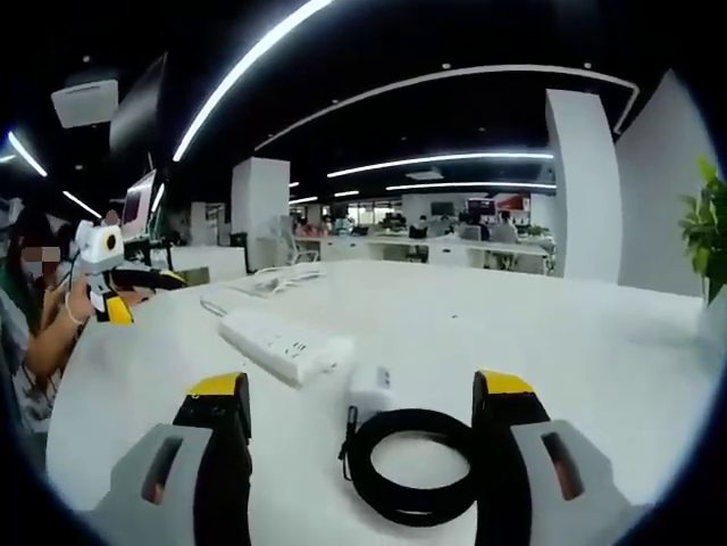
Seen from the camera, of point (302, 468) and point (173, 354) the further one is point (173, 354).
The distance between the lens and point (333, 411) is 18.5 cm.
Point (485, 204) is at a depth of 451.1 cm.
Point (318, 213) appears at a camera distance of 537.0 cm.
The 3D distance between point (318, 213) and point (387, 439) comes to 551.7 cm.
